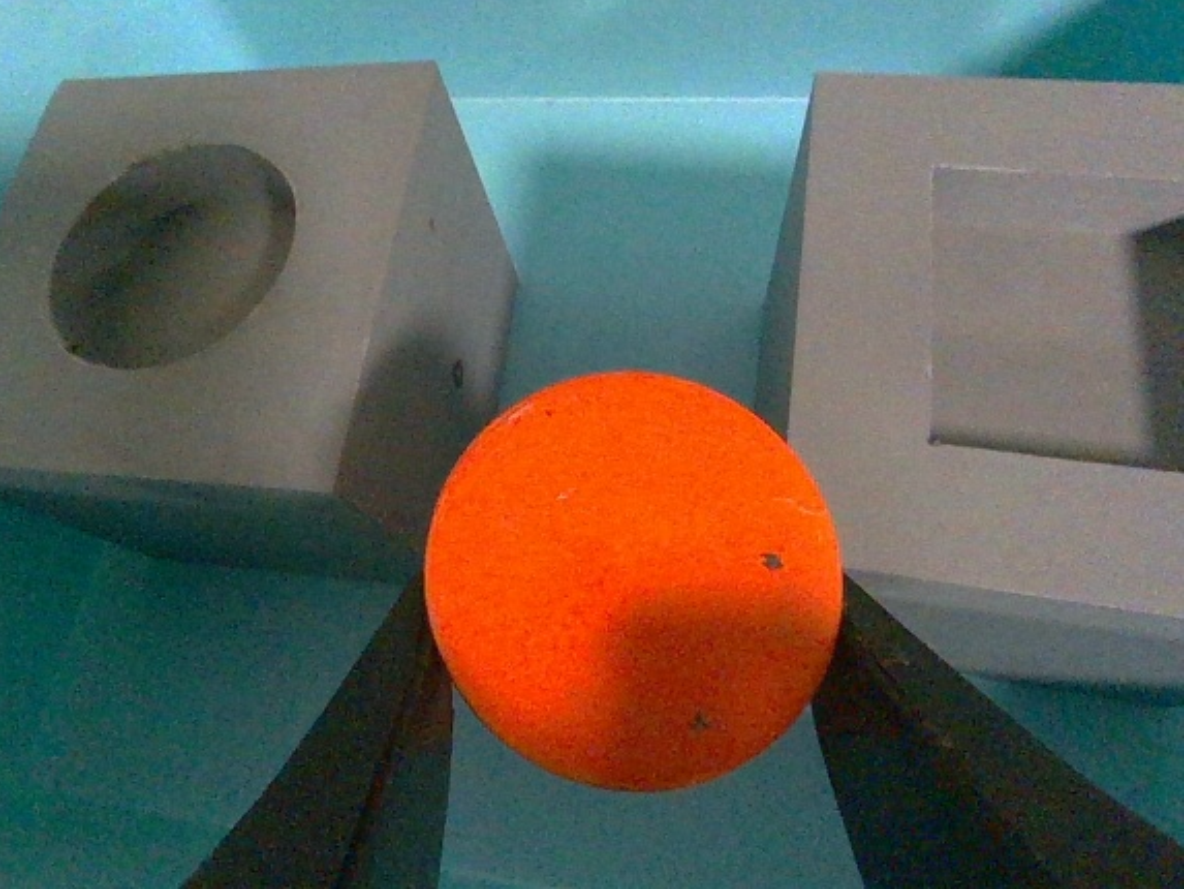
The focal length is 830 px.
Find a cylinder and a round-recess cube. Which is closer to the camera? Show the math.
Cylinder: pixel (633, 577), depth ≈ 8.5 cm
Round-recess cube: pixel (203, 313), depth ≈ 15.7 cm
Comparison: 8.5 < 15.7
Closer: cylinder
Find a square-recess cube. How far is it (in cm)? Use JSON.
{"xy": [988, 424], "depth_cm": 11.9}
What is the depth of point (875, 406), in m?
0.121
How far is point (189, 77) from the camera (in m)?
0.179
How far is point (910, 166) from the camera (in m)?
0.138
